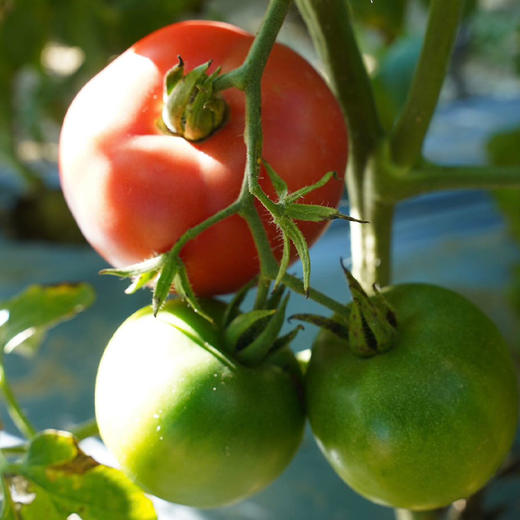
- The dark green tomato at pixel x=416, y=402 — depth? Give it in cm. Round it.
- Roughly 31cm.
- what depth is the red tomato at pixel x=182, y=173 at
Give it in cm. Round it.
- About 31cm.
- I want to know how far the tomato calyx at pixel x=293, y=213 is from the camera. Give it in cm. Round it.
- 28cm or so.
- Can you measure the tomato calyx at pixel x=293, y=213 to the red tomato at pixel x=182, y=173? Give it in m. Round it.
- Roughly 0.04m in a straight line.
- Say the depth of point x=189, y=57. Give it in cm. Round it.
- About 33cm from the camera.
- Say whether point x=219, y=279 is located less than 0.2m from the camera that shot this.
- nope
